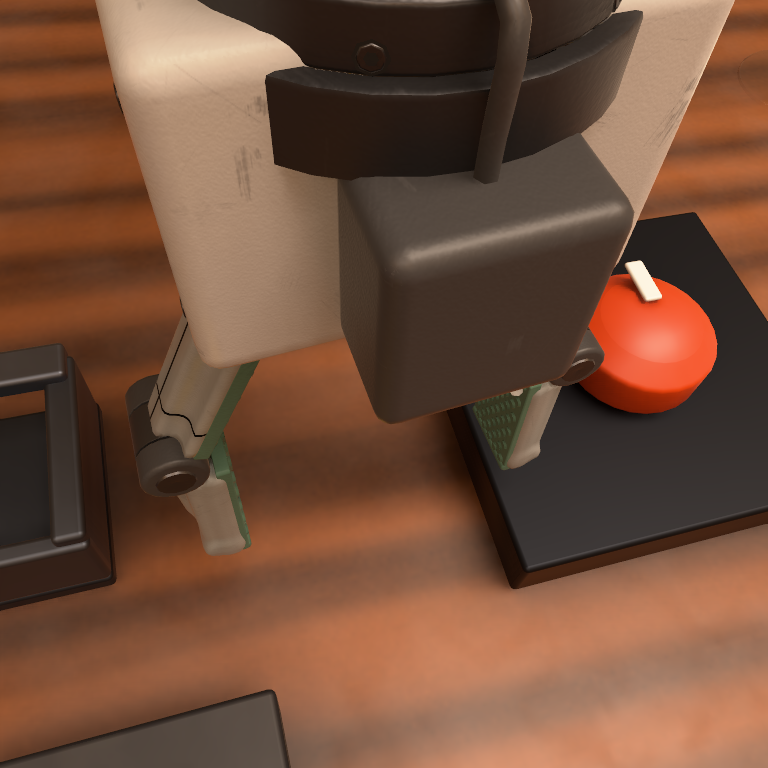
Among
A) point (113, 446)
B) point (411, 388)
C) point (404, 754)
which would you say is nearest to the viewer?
point (411, 388)

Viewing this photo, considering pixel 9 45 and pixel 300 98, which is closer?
pixel 300 98

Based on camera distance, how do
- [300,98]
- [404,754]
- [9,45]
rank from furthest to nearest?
[9,45]
[404,754]
[300,98]

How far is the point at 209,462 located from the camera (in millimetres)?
177

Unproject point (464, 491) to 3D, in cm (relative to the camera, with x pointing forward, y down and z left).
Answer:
(27.6, 4.1, -3.0)

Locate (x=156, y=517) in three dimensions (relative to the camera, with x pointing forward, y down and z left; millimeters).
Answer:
(261, 48, 81)

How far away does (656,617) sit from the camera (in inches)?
10.09

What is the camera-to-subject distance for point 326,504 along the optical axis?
26.9 centimetres

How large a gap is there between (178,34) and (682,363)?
0.22 m

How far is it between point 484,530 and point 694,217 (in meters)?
0.18

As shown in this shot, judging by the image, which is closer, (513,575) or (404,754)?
(404,754)

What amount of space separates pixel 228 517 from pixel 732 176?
1.077 ft

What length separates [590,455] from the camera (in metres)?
0.26

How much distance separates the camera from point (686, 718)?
0.24 meters

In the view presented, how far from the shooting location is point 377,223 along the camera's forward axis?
3.24 inches

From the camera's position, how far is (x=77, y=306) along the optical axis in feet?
1.00

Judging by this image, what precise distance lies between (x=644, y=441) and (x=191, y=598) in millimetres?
170

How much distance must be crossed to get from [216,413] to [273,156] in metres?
0.08

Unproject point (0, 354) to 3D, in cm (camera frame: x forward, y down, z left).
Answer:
(23.8, -1.0, 12.5)

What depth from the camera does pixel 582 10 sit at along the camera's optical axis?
0.08 meters

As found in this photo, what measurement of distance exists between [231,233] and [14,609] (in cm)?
20.1

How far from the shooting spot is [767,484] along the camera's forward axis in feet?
0.86

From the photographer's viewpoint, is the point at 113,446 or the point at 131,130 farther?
the point at 113,446
